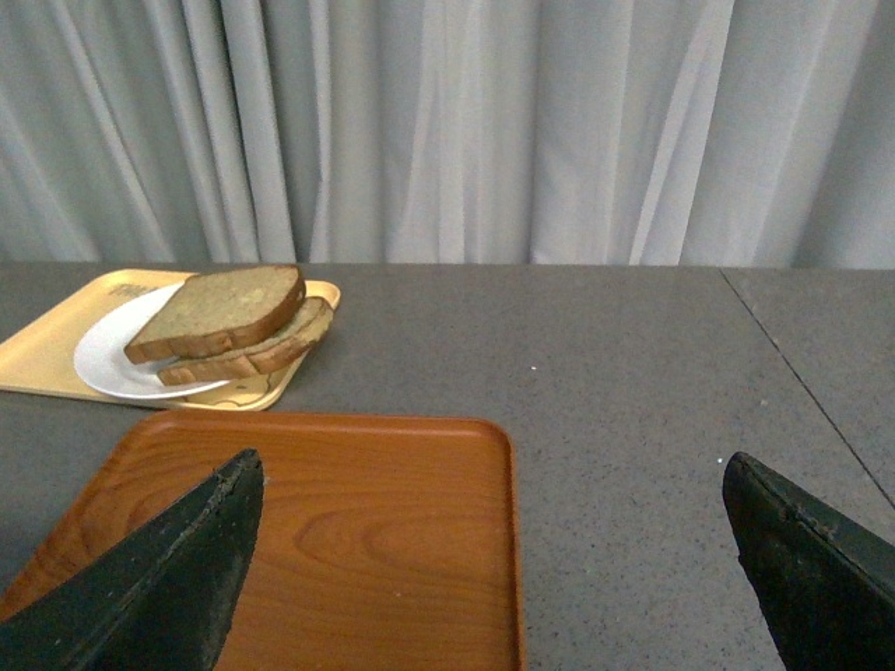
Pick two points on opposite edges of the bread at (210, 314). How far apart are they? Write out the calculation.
Actual size ≈ 13.0 cm
Opposite edges: (146, 324), (299, 301)
Size in the image = √((299 - 146)² + (324 - 301)²) = 155 px
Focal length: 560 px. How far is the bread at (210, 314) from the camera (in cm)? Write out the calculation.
Distance = focal length · actual size / size in the image = 560 · 13.0 / 155 = 47.0 cm
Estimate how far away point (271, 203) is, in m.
0.666
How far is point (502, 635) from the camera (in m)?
0.310
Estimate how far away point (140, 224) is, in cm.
70.3
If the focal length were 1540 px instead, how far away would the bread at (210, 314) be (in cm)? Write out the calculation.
Distance = focal length · actual size / size in the image = 1540 · 13.0 / 155 = 129.2 cm
